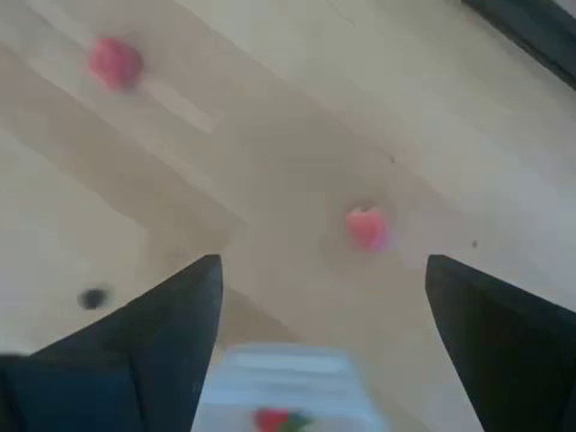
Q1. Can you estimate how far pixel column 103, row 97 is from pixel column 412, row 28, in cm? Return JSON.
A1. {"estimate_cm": 20.4}

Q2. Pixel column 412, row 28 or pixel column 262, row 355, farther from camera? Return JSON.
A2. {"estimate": "pixel column 262, row 355"}

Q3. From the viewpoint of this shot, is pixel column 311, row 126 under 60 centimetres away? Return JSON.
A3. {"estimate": true}

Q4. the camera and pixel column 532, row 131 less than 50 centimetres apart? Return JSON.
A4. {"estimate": true}

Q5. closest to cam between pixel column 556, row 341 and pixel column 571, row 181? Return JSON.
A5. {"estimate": "pixel column 556, row 341"}

